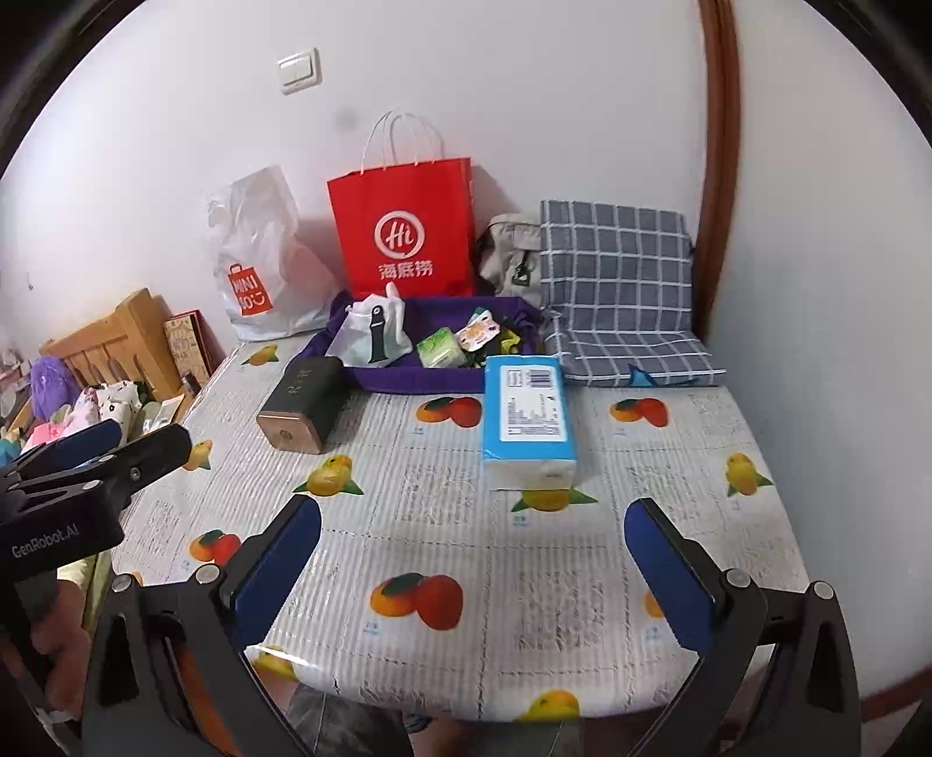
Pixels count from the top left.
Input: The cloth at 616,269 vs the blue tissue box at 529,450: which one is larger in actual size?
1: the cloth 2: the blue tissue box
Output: 1: the cloth
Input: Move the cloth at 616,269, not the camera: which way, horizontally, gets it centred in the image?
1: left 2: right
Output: 1: left
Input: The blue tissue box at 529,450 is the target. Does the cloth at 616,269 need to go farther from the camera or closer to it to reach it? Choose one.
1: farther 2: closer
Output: 2: closer
